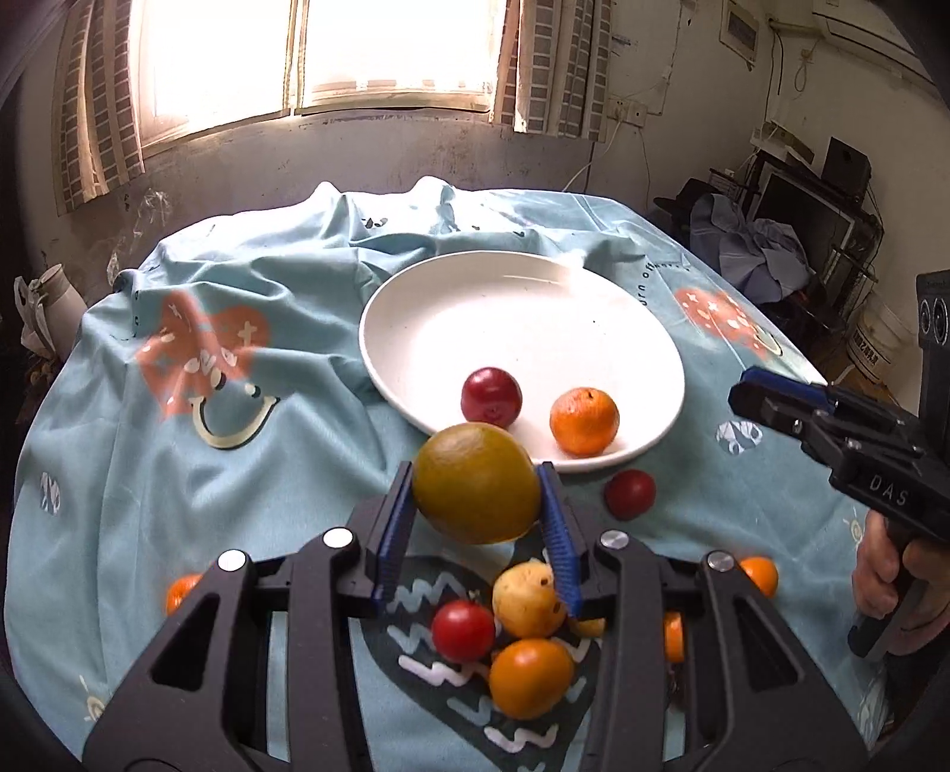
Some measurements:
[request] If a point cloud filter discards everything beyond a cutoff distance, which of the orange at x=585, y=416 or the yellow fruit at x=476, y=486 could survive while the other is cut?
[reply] the yellow fruit
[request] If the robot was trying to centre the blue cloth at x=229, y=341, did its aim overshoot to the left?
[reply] no
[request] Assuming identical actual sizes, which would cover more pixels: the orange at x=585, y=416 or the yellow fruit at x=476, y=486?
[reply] the yellow fruit
